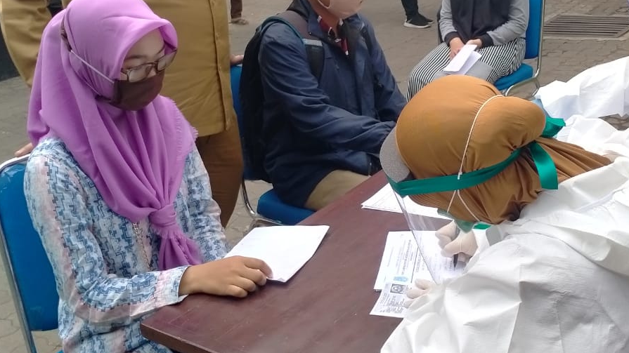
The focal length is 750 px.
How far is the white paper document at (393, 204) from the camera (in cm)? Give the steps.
Edge pixels: (361, 206), (447, 218)
Real span ≈ 23.7 cm
Apparent span = √((447 − 361)² + (218 − 206)²) = 87 px
Distance = focal length × real span / apparent span = 750 × 23.7 / 87 = 204.3 cm
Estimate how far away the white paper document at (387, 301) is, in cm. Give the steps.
Edge pixels: (371, 310), (405, 310)
Real span ≈ 7.3 cm
Apparent span = 405 − 371 = 34 px
Distance = focal length × real span / apparent span = 750 × 7.3 / 34 = 161.0 cm
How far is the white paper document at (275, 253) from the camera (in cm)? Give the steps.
Edge pixels: (226, 255), (328, 226)
Real span ≈ 25.8 cm
Apparent span = √((328 − 226)² + (255 − 226)²) = 106 px
Distance = focal length × real span / apparent span = 750 × 25.8 / 106 = 182.5 cm
